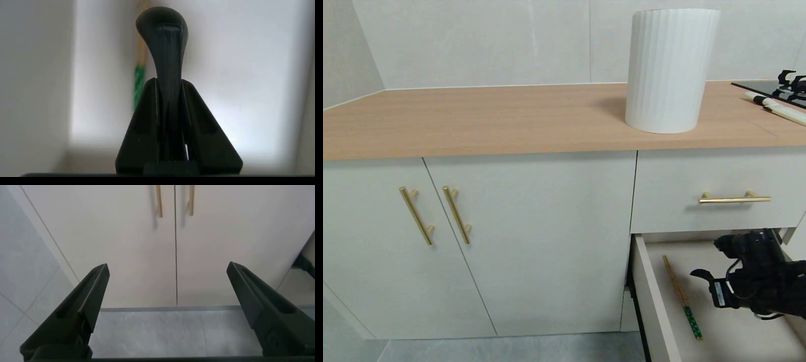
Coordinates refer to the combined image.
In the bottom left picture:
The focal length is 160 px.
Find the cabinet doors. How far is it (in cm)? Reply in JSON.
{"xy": [222, 243], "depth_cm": 51.7}
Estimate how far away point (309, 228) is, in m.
0.466
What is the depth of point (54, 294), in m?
0.595
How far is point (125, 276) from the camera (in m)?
0.648
